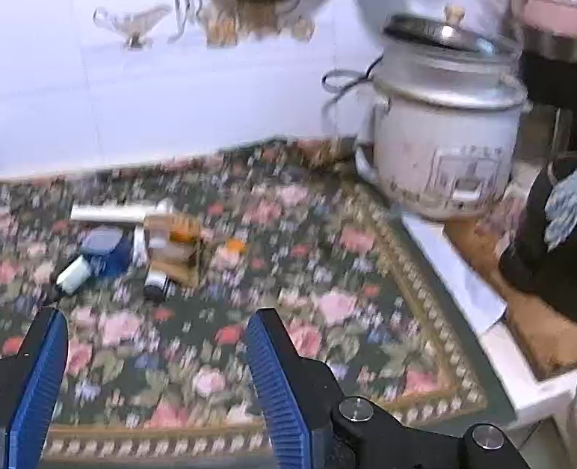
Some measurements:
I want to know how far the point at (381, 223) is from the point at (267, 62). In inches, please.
I get 12.8in.
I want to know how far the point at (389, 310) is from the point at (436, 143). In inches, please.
I get 9.4in.
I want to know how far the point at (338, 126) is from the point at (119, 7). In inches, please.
I get 17.4in.
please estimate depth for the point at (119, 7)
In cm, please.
Looks like 63.9cm.
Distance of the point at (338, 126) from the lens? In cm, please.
83.6cm from the camera.
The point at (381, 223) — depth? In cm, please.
The depth is 70.0cm.
